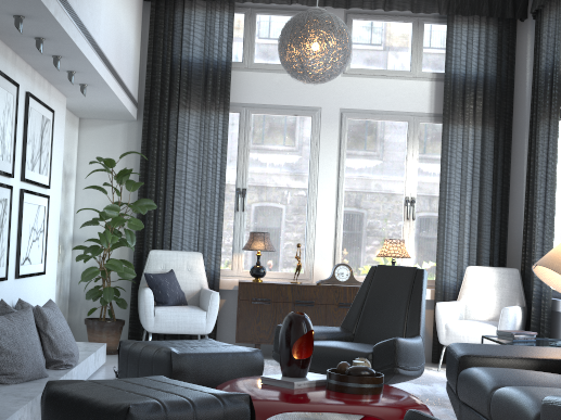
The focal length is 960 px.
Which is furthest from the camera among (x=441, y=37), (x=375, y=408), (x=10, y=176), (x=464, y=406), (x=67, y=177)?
(x=441, y=37)

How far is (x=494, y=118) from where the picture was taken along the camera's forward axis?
8069 millimetres

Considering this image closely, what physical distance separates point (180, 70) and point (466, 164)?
2488 mm

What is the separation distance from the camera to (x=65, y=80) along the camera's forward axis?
20.1ft

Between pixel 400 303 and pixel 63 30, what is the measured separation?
2528 millimetres

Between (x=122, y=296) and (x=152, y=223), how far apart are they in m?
0.69

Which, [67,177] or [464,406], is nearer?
[464,406]

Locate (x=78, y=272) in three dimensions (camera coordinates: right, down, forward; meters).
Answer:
(-1.68, 0.52, 7.96)

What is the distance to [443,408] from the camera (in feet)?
18.4

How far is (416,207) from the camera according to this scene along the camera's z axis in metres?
8.14

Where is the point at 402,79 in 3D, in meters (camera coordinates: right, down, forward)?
(1.02, -1.10, 8.15)

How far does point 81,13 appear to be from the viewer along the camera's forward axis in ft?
16.6

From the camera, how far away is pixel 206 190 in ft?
26.0

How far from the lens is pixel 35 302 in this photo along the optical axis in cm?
611

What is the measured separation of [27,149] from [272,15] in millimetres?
3169

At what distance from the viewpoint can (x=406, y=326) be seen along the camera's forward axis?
5.67 metres

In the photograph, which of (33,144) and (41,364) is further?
(33,144)

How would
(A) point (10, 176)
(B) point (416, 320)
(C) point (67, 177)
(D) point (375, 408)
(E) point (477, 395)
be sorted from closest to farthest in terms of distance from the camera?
(D) point (375, 408)
(E) point (477, 395)
(A) point (10, 176)
(B) point (416, 320)
(C) point (67, 177)

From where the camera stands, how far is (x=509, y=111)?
26.5 feet

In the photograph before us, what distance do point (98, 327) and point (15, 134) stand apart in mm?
2433

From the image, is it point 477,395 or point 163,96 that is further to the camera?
point 163,96

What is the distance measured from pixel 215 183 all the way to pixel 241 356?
3280 mm

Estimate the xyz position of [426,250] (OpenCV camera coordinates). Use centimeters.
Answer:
(123, 34, 813)
